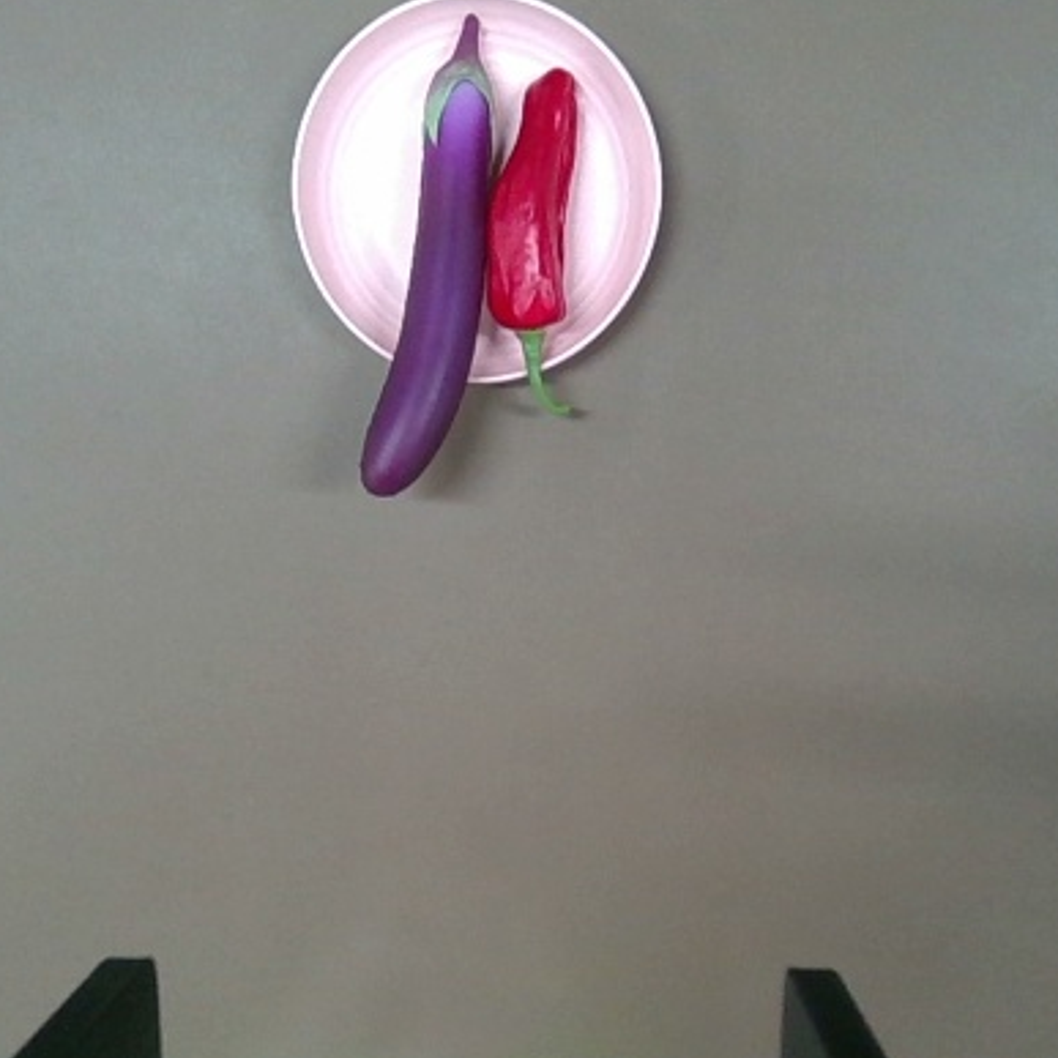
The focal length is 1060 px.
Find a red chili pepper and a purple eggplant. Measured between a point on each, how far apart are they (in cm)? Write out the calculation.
Red chili pepper: pixel (526, 209), depth ≈ 54.4 cm
Purple eggplant: pixel (441, 315), depth ≈ 53.8 cm
Offset in the image plane ≈ 7.1 cm
Depth offset = 54.4 - 53.8 = 0.6 cm
Distance = sqrt(offset in the image plane^2 + depth offset^2) = sqrt(7.1^2 + 0.6^2) = 7.1 cm
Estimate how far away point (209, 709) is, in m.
0.670
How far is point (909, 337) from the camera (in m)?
0.593
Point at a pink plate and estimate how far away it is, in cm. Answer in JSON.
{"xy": [356, 154], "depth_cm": 57.4}
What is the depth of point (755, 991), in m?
0.699
